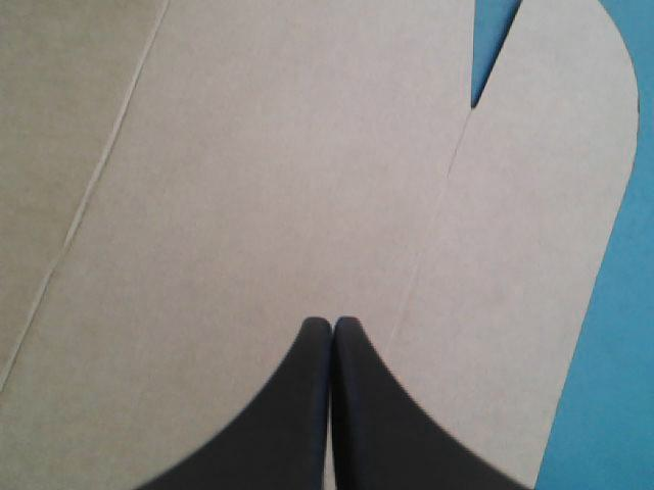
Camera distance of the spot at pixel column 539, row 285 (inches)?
11.3 inches
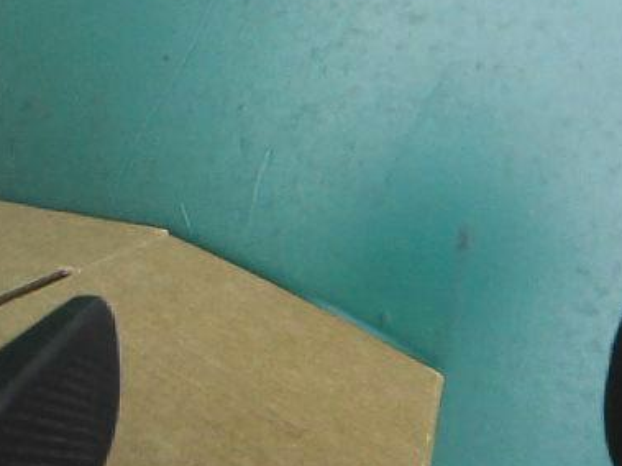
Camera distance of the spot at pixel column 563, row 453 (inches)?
10.5 inches
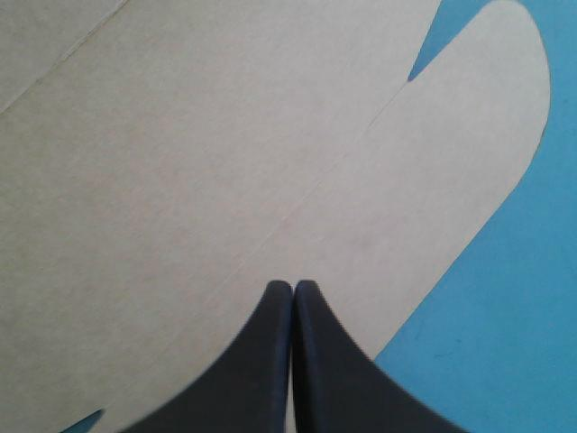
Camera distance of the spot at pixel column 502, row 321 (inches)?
12.1 inches
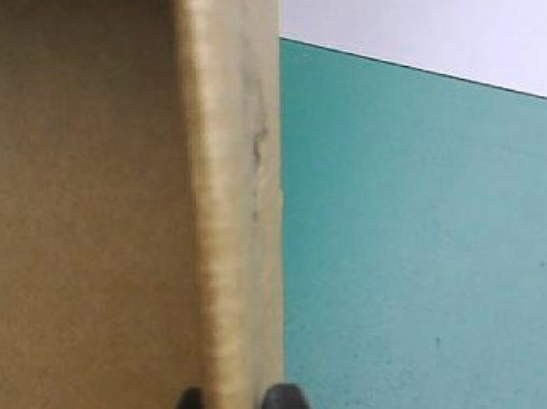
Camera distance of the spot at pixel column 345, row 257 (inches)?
21.3 inches
